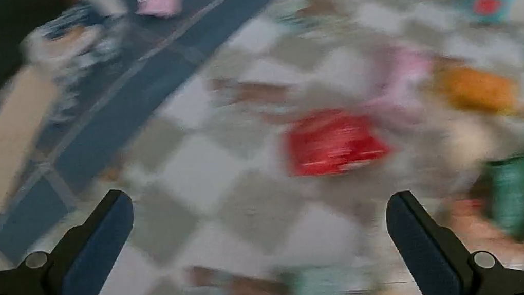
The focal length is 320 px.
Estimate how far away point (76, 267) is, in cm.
6.3
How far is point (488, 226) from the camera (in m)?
0.184
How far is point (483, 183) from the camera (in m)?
0.217
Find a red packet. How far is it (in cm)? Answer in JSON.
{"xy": [331, 144], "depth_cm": 24.3}
